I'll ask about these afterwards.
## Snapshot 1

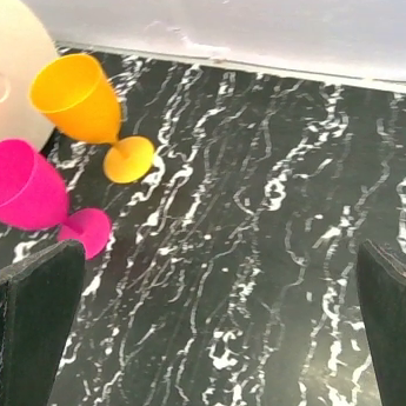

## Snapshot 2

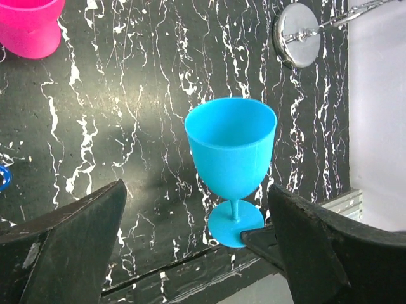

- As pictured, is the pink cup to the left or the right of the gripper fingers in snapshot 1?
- Left.
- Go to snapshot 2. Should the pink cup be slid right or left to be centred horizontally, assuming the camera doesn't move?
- Right.
